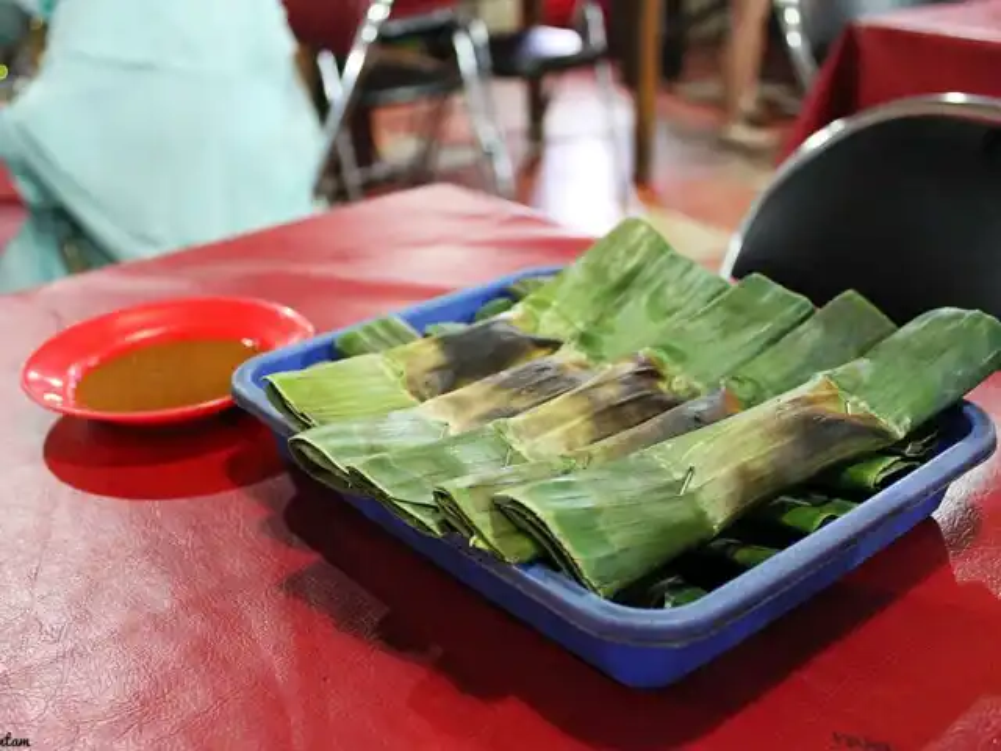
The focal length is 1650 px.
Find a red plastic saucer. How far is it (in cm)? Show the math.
Position in the image: (152, 329)
Edge pixels: (21, 382), (305, 319)
Apparent size = √((305 - 21)² + (382 - 319)²) = 291 px
True size ≈ 15.0 cm
Depth = focal length × true size / apparent size = 1650 × 15.0 / 291 = 85.1 cm
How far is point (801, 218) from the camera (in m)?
0.998
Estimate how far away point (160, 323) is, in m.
0.862
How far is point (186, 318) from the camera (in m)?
0.868
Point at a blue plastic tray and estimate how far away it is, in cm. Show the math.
Position in the image: (634, 626)
Edge pixels: (240, 401), (859, 564)
Apparent size = √((859 - 240)² + (564 - 401)²) = 640 px
True size ≈ 23.5 cm
Depth = focal length × true size / apparent size = 1650 × 23.5 / 640 = 60.6 cm
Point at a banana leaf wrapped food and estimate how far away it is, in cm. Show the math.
Position in the image: (598, 398)
Edge pixels: (376, 495), (810, 304)
Apparent size = √((810 - 376)² + (495 - 304)²) = 474 px
True size ≈ 19.7 cm
Depth = focal length × true size / apparent size = 1650 × 19.7 / 474 = 68.6 cm
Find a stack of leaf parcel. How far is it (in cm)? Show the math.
Position in the image: (637, 420)
Edge pixels: (293, 438), (993, 370)
Apparent size = √((993 - 293)² + (438 - 370)²) = 703 px
True size ≈ 28.7 cm
Depth = focal length × true size / apparent size = 1650 × 28.7 / 703 = 67.4 cm
